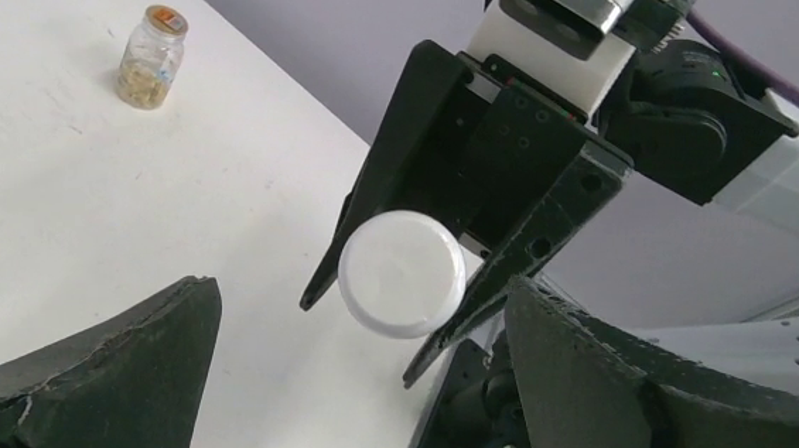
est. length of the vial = 4.0 inches
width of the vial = 2.0 inches
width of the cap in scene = 1.7 inches
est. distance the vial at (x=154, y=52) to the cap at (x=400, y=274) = 16.4 inches
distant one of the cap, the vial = the vial
